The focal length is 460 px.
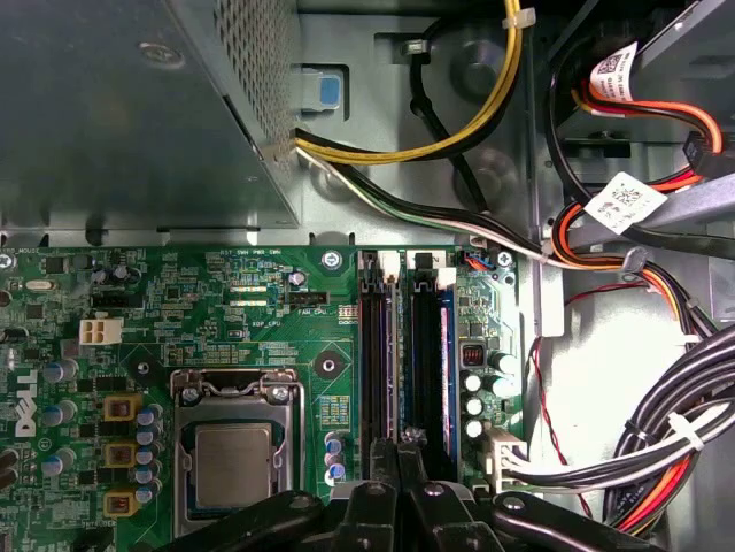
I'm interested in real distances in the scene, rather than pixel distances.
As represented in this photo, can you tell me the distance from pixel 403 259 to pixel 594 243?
0.072 metres

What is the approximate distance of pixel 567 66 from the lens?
155mm

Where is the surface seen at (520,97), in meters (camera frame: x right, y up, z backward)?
(0.071, 0.085, -0.208)

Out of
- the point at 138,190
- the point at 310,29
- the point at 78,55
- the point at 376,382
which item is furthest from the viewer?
the point at 310,29

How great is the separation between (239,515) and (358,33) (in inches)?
7.90

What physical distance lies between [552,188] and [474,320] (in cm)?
7.0

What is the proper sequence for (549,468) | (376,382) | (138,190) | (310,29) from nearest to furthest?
(138,190) < (549,468) < (376,382) < (310,29)

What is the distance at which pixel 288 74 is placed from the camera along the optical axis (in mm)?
159

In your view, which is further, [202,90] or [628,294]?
[628,294]

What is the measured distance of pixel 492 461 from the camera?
0.552 feet

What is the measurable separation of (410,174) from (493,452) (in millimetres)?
120

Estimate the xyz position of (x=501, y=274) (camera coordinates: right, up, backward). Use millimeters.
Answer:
(58, 3, -194)

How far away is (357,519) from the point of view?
89mm

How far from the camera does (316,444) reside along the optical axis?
0.186m

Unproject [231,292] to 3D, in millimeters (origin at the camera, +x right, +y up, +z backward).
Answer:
(-56, -4, -188)

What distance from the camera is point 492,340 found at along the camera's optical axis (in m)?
0.190

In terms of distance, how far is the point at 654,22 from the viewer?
133 mm

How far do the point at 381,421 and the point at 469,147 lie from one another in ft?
0.359

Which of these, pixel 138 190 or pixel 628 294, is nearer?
pixel 138 190

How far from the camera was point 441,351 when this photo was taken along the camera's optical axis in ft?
0.575

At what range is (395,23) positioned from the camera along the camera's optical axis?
0.209m

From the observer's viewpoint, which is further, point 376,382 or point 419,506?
point 376,382

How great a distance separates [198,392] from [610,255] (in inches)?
6.74
